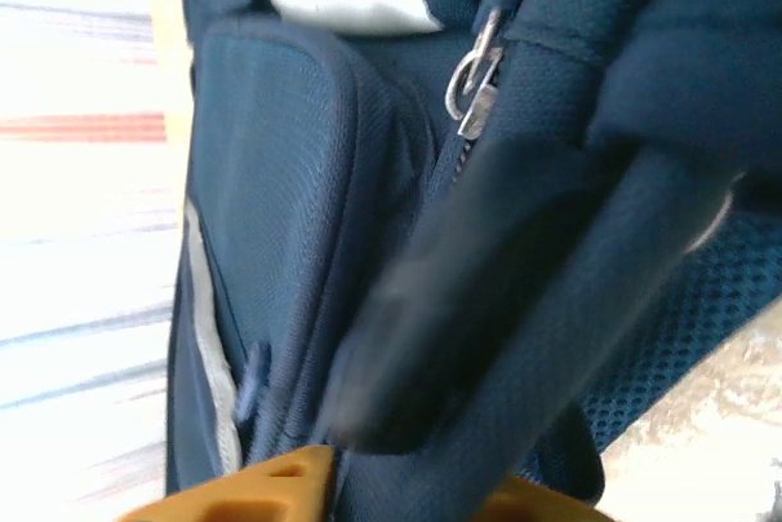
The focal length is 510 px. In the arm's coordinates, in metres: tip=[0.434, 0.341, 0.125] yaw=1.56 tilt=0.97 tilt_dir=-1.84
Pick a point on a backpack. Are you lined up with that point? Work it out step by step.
Backpack: at (580, 211)
Where the gripper would land if lowered vertically: (661, 351)
Gap right in the image ≈ 0.027 m, after correcting for the viewing angle (in raw pixels, the point is left of the landing spot)
Gap up in the image ≈ 0.050 m
Image right, in the arm's axes = (cos(yaw), sin(yaw)) = (cos(1.56), sin(1.56)) = (0.011, 1.000)
Image up, in the arm's axes = (-sin(yaw), cos(yaw)) = (-1.000, 0.011)
Move = gap right × image right + gap up × image up = 0.027 × (0.011, 1.000) + 0.050 × (-1.000, 0.011) = (-0.050, 0.028) m
New position = tip + move = (0.434, 0.341) + (-0.050, 0.028) = (0.384, 0.369) m
Distance to move = √((-0.050)² + 0.028²) = 0.057 m
Lined up (within 0.02 m)? 0.057 ≥ 0.02, so no
